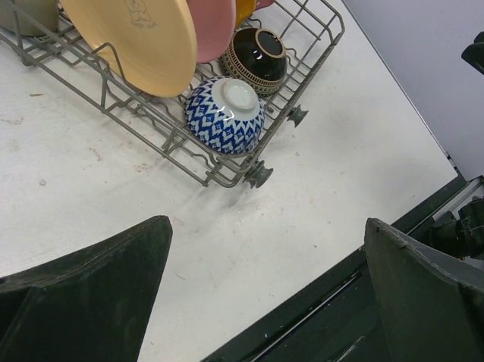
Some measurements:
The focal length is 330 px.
Estimate the real-world distance between the orange plate at (146, 26) and the pink plate at (212, 26).
8.6cm
Would a 20cm slot accommodate the blue-white bowl widthwise? (yes/no)
yes
